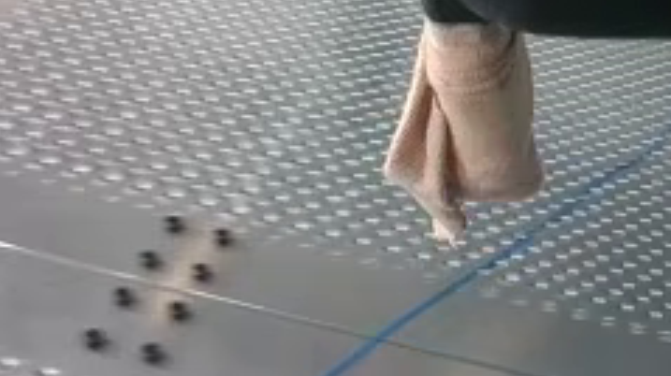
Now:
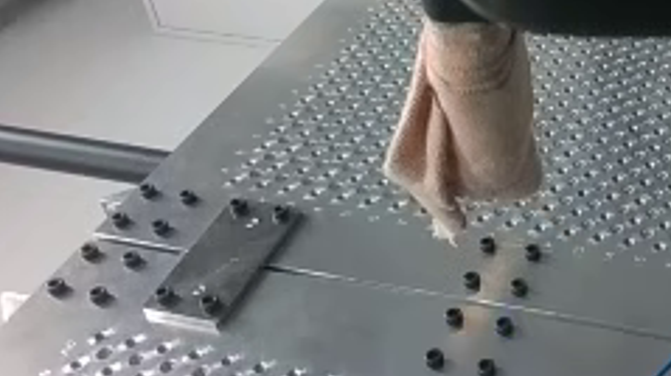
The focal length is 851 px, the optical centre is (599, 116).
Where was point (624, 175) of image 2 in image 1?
[337, 166]
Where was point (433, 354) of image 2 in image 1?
[93, 334]
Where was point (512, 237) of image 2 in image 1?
[202, 218]
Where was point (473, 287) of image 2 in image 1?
[149, 267]
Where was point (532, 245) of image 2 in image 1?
[222, 229]
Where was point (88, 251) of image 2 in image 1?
out of view
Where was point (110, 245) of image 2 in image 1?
out of view
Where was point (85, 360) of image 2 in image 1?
out of view
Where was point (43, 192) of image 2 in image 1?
out of view
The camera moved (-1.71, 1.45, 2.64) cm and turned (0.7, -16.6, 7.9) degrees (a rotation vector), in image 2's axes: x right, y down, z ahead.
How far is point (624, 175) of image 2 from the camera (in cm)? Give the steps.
In image 1: (337, 166)
Lens distortion: small
With the camera's turn undone = (337, 166) rotated by (-0.7, 16.6, -7.9) degrees = (600, 192)
Parallax in x = 600 - 624 = -24 px
Pixels from centre = 600 - 599 = 1 px
Depth = (focal length * move right - pixels from centre * move ahead) / parallax = (851 * (-1.71) - 1 * 2.64) / (-24) = (-1455.21 - 2.64) / (-24) = -1457.85 / (-24) = 60.7 cm
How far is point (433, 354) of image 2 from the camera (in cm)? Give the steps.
In image 1: (93, 334)
Lens distortion: small
With the camera's turn undone = (93, 334) rotated by (-0.7, 16.6, -7.9) degrees = (413, 365)
Parallax in x = 413 - 433 = -20 px
Pixels from centre = 413 - 599 = -186 px
Depth = (focal length * move right - pixels from centre * move ahead) / parallax = (851 * (-1.71) - (-186) * 2.64) / (-20) = (-1455.21 - (-491.04)) / (-20) = -964.17 / (-20) = 48.2 cm
